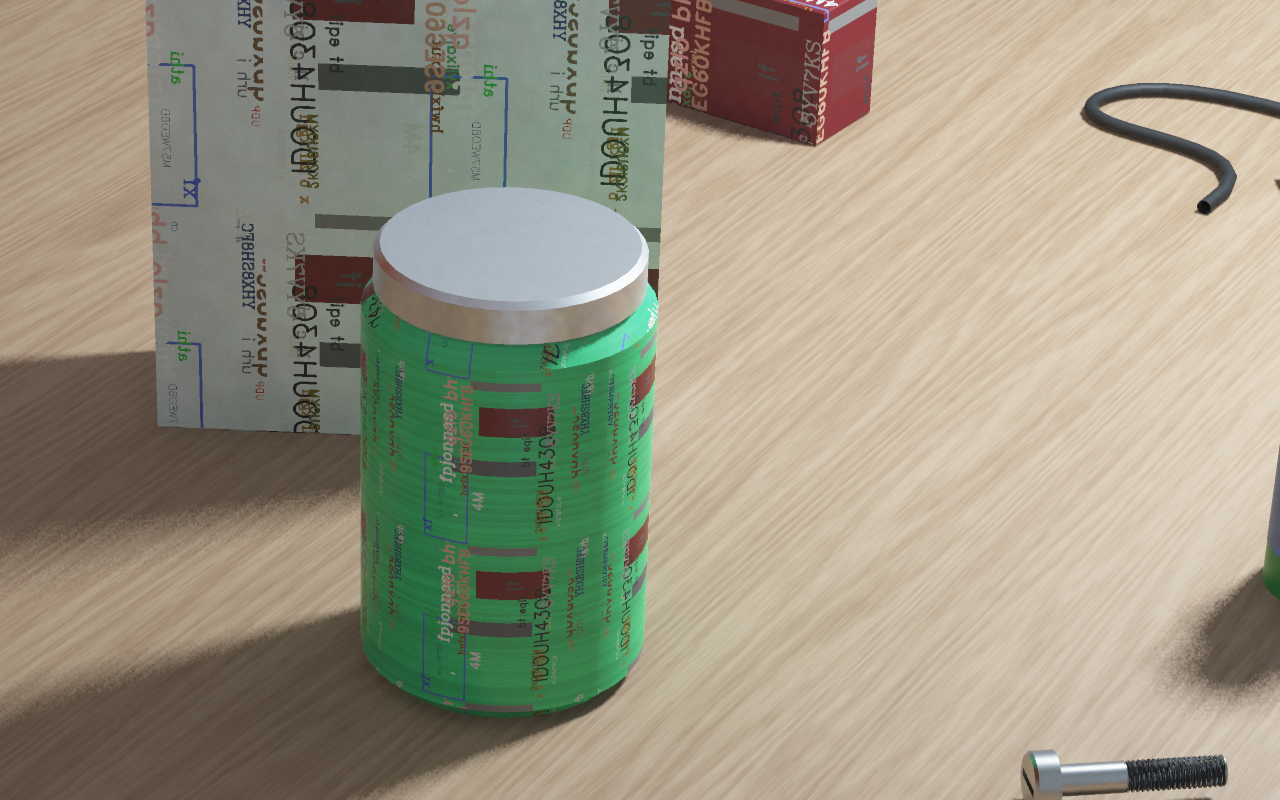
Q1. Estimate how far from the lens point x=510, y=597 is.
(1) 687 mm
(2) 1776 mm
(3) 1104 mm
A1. 3

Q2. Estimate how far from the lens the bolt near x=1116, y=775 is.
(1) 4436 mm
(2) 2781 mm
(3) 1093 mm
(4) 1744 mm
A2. 3

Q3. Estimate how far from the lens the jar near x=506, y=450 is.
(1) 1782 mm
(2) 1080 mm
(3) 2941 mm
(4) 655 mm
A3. 2

